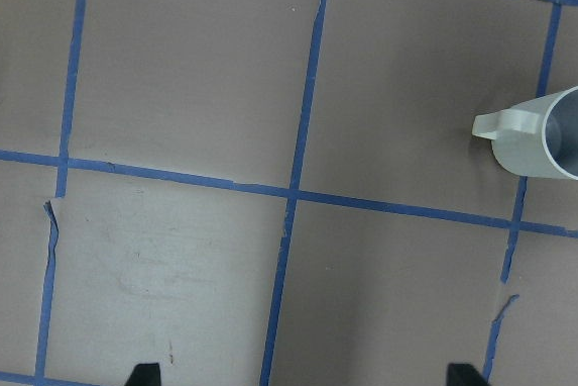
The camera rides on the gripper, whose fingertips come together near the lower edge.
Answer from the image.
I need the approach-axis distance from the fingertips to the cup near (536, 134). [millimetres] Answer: 250 mm
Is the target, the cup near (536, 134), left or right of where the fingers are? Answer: right
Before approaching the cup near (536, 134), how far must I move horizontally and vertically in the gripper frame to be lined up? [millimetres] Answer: right: 221 mm / up: 93 mm
